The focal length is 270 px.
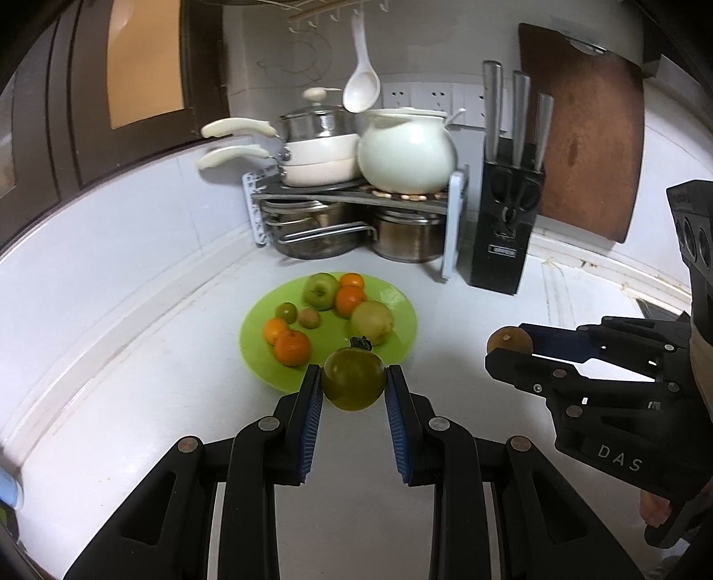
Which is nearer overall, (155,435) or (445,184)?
(155,435)

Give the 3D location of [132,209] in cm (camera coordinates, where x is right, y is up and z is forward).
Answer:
(-34.7, 14.5, 30.5)

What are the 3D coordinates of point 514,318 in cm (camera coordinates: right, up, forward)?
(22.6, -2.2, 33.8)

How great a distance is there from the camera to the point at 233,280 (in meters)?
0.46

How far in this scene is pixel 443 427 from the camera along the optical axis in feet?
0.25

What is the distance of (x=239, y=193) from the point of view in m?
0.50

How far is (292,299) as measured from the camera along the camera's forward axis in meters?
0.39

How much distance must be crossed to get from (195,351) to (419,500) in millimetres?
320

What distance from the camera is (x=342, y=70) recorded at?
39.3cm

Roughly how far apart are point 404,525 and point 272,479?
0.549 feet

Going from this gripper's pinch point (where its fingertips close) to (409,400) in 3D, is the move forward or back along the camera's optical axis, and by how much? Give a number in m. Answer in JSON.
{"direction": "back", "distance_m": 0.038}

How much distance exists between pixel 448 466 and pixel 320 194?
0.43 m

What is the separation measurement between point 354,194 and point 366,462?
0.36 meters

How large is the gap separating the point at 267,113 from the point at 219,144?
129mm

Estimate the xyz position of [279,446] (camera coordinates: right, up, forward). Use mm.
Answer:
(-22, -43, 72)

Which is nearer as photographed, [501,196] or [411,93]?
[501,196]

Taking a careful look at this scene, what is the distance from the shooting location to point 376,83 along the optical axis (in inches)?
13.79

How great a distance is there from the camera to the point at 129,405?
24.5cm

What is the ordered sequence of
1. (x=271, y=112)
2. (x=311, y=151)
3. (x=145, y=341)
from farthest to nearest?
(x=271, y=112)
(x=311, y=151)
(x=145, y=341)

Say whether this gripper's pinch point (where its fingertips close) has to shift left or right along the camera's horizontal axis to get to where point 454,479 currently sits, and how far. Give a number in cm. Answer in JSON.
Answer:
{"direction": "right", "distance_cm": 2.6}

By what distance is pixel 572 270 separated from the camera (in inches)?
16.94

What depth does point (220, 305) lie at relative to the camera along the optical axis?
1.336 feet

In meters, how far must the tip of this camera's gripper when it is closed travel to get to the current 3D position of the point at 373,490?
0.13

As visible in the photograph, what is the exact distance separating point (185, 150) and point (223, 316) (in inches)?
12.20

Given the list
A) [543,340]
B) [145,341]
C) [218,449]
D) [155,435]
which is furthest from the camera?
[145,341]

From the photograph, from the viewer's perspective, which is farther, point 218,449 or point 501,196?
point 501,196

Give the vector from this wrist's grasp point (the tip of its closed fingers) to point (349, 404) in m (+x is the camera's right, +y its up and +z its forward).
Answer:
(-0.002, -0.008, -0.022)
